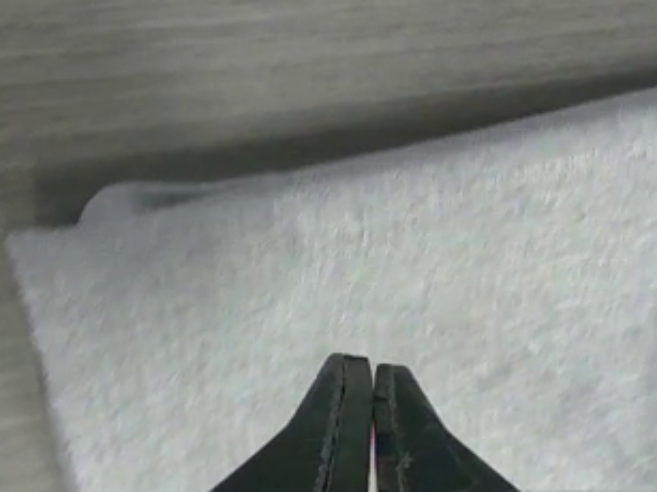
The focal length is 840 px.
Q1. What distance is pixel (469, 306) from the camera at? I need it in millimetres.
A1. 241 mm

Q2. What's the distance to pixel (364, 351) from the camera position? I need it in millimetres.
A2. 231 mm

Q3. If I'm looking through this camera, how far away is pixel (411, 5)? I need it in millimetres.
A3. 209 mm

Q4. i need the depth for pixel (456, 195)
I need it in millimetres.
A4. 225 mm

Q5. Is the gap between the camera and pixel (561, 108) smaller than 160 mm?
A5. no

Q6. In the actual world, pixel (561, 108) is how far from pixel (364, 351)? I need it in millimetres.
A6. 89 mm

